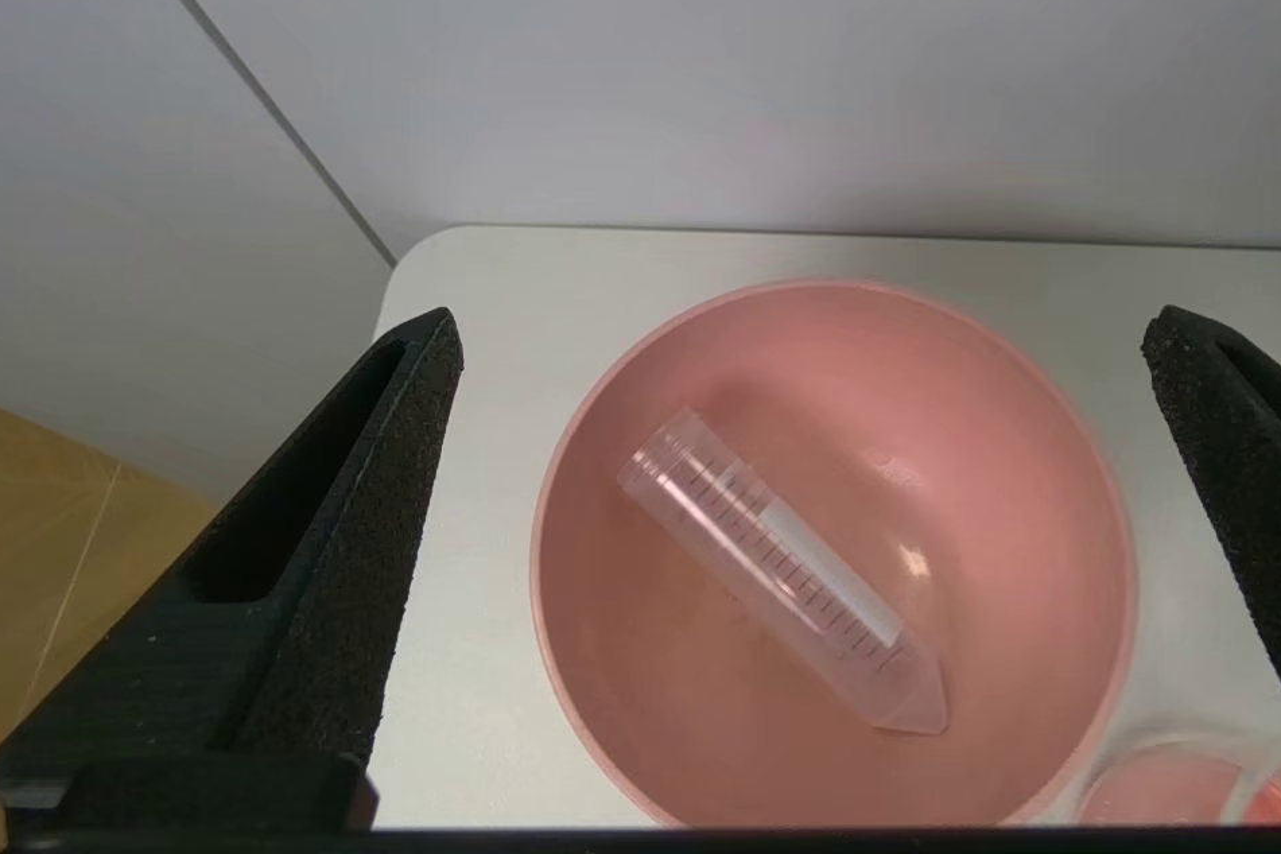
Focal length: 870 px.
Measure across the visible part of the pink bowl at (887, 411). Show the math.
Physical span ≈ 14.9 cm
Edge pixels: (532, 554), (1132, 554)
Span in pixels = 1132 - 532 = 600 px
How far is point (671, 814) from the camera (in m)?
0.193
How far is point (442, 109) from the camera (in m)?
0.283
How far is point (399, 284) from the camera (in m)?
0.345
